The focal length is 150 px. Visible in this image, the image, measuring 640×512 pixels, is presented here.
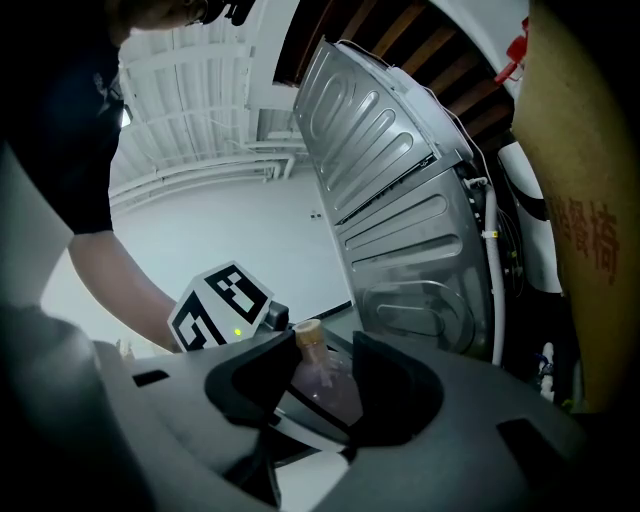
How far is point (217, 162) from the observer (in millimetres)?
1459

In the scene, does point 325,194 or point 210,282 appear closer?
point 210,282

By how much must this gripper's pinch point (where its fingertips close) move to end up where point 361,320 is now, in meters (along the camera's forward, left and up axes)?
(0.529, -0.186, -0.233)

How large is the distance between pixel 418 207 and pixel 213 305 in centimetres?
41.2

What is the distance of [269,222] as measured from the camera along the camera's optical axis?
6.658 ft

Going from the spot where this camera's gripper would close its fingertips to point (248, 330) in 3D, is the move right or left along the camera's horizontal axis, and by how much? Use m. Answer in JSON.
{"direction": "left", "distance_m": 0.045}

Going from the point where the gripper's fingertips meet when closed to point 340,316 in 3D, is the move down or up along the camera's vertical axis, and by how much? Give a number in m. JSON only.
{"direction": "down", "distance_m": 0.828}

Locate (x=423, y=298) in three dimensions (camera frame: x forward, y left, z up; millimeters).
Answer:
(355, -274, -113)

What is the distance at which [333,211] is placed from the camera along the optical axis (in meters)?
0.626

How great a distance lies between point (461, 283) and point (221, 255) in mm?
2162

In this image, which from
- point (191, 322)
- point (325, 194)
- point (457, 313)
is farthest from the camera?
point (325, 194)

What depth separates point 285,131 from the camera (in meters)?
1.444

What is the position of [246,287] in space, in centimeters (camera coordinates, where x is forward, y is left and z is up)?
(13.4, 7.1, -2.9)

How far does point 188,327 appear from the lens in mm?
85

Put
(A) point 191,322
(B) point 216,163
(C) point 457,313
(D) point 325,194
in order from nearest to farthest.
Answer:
(A) point 191,322 < (C) point 457,313 < (D) point 325,194 < (B) point 216,163

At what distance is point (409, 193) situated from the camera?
32.9 centimetres

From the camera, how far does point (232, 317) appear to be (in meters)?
0.093

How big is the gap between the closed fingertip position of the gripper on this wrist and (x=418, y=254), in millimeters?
355

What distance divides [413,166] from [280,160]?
2.125 metres

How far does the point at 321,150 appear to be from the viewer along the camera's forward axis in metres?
0.582

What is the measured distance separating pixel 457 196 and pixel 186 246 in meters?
2.418

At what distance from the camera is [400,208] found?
1.191 feet

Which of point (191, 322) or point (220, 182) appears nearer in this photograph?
point (191, 322)

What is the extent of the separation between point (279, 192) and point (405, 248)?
2196 millimetres

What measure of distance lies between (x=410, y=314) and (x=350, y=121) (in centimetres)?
65.1

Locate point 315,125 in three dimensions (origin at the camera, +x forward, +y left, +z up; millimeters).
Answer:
(562, 27, 598)
